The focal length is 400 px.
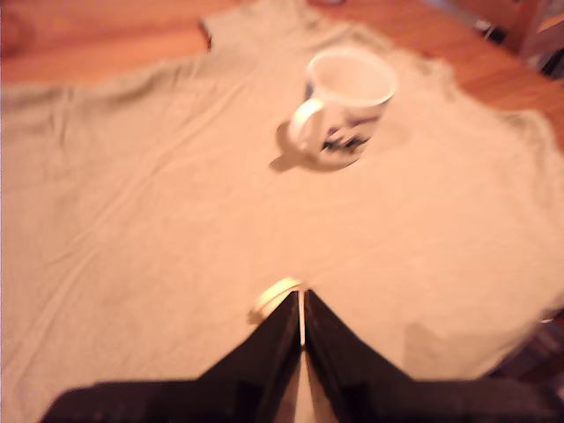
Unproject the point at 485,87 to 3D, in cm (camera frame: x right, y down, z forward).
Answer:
(27.3, -17.4, 54.6)

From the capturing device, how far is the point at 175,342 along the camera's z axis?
10.35 inches

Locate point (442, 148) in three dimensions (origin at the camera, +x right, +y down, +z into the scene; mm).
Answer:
(174, -73, 440)

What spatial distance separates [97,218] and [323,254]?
0.18 m

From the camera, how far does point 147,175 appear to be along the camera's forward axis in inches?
13.85

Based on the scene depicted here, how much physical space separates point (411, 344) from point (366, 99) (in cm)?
23.9

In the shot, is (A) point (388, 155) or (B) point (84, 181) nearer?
(B) point (84, 181)

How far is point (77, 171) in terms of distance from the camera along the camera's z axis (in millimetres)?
343

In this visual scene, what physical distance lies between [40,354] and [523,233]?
401mm

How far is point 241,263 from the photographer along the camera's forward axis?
31.0cm

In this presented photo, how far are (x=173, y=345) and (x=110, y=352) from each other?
0.124ft

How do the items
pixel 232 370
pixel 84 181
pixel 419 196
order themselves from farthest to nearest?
pixel 419 196 > pixel 84 181 > pixel 232 370

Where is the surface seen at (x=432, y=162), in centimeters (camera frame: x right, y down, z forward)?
(15.6, -5.5, 42.3)

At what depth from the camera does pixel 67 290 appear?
27.4cm

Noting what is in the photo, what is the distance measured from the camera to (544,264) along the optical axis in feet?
1.16

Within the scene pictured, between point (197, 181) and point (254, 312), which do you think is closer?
point (254, 312)

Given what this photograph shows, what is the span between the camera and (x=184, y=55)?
1.601ft

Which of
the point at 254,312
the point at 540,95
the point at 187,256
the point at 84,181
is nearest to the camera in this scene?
the point at 254,312

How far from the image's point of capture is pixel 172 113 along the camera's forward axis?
41.0 centimetres

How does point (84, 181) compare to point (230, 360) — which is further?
point (84, 181)

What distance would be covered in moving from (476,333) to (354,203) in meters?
0.14

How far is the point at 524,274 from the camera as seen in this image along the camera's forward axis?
1.132ft

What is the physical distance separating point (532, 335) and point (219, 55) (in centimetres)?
42.6
